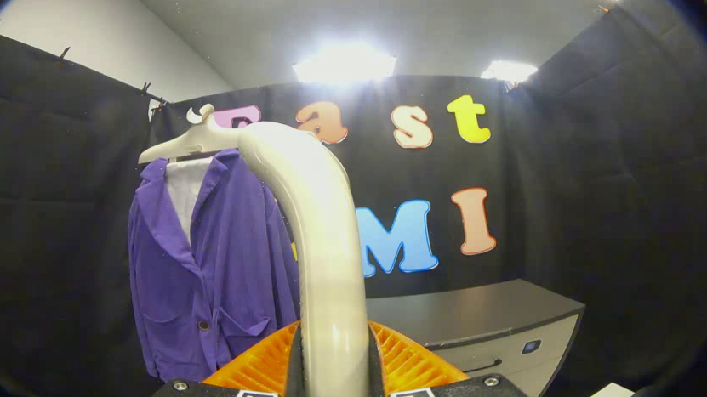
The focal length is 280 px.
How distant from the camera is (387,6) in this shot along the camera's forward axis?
1.98 metres

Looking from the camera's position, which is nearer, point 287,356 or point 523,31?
point 287,356

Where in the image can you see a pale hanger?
(188, 136)

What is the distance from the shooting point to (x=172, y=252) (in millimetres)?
424

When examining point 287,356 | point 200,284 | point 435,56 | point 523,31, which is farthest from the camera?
point 435,56

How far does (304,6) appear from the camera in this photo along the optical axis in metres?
1.93

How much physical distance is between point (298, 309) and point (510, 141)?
1.19 meters

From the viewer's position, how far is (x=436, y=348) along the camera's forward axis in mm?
387

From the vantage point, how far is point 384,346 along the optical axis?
108 millimetres

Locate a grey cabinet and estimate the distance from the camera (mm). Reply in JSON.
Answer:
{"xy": [504, 327], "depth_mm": 402}

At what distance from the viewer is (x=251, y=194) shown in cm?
49.3

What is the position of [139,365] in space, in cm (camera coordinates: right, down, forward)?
(-81.1, 74.9, 63.0)

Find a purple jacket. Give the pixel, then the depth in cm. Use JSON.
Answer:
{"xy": [213, 267], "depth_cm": 45.2}

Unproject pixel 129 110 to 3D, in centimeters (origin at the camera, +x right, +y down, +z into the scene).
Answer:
(-106.7, -49.7, 96.0)

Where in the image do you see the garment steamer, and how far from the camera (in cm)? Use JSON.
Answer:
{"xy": [325, 259], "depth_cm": 12.6}

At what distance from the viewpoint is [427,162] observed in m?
1.10

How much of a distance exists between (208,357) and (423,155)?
1057mm

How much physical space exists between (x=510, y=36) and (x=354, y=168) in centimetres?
286.1

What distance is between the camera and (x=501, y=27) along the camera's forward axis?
6.869ft

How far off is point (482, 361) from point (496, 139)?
1.08 metres

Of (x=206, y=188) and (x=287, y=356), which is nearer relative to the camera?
(x=287, y=356)
